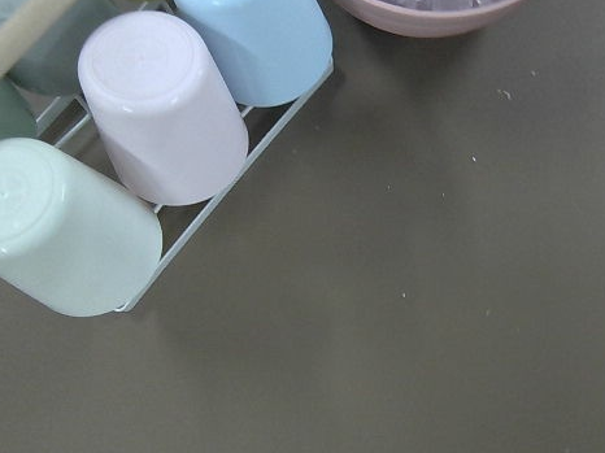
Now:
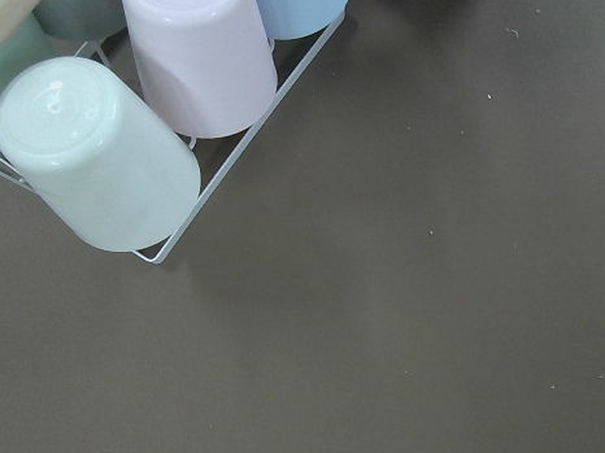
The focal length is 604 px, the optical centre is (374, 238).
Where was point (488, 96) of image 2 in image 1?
[474, 159]
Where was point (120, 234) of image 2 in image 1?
[76, 304]
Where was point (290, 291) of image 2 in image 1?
[256, 347]
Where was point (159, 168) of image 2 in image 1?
[112, 247]
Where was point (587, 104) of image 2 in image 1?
[575, 173]
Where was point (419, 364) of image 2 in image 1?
[381, 430]
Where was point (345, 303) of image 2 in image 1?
[311, 363]
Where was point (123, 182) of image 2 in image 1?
[73, 264]
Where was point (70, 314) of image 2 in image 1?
[40, 356]
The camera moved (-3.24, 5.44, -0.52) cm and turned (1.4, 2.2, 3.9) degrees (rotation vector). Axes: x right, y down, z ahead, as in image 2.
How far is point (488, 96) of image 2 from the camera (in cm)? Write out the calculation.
Match in image 1: (474, 159)
Lens distortion: small
Without the rotation = (474, 159) rotated by (-1.4, -2.2, -3.9) degrees = (445, 169)
Shift in y = 169 - 96 = 73 px
Pixels from centre = 169 - 238 = -69 px
Depth = (focal length * move down - pixels from centre * move ahead) / shift = (604 * 5.44 - (-69) * (-0.52)) / 73 = (3285.76 - 35.88) / 73 = 3249.88 / 73 = 44.5 cm
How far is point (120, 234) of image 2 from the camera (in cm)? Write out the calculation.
Match in image 1: (76, 304)
Lens distortion: small
Without the rotation = (76, 304) rotated by (-1.4, -2.2, -3.9) degrees = (51, 342)
Shift in y = 342 - 234 = 108 px
Pixels from centre = 342 - 238 = 104 px
Depth = (focal length * move down - pixels from centre * move ahead) / shift = (604 * 5.44 - 104 * (-0.52)) / 108 = (3285.76 - (-54.08)) / 108 = 3339.84 / 108 = 30.9 cm
